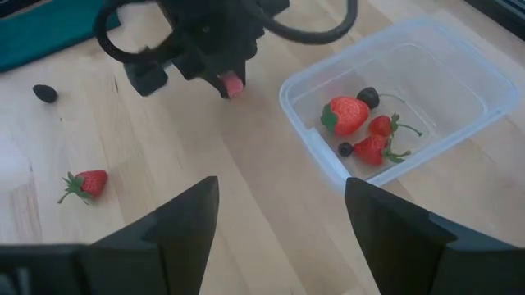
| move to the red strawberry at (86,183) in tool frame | left: 8.5 inches; down: 3.6 inches; forward: 6.9 inches |
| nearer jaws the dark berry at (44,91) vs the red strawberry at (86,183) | the red strawberry |
